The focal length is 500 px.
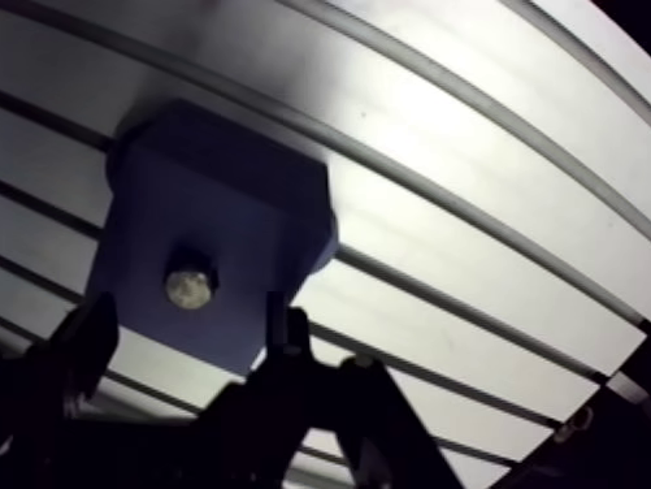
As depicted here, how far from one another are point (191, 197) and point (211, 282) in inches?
1.22

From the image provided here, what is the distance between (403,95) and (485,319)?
143 mm

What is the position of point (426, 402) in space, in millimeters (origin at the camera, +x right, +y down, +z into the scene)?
(67, 101, 307)

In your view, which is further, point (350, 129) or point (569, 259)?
point (569, 259)

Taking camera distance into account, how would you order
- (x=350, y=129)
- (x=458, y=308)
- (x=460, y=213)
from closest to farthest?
1. (x=350, y=129)
2. (x=460, y=213)
3. (x=458, y=308)

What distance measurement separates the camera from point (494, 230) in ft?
0.834

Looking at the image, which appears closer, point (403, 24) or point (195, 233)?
point (195, 233)

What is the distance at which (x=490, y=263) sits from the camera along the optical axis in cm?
25.6

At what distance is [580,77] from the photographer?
0.679ft

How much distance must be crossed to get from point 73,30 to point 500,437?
369mm

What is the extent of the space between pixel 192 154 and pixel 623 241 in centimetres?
23.5

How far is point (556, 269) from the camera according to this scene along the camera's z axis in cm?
26.7

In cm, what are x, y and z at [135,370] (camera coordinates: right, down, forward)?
(-11.9, 7.9, 29.2)

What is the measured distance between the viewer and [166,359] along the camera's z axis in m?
0.287

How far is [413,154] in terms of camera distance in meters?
0.227

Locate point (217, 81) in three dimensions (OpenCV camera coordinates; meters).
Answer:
(-0.048, -0.075, 0.215)

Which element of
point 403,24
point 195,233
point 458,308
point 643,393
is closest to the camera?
point 195,233

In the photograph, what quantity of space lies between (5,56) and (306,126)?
15.5 cm

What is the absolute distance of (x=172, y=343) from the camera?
18.9 cm

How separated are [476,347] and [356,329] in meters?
0.075

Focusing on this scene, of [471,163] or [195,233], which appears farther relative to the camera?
[471,163]

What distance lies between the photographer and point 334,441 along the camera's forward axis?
12.70 inches

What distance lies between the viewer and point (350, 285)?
0.858ft
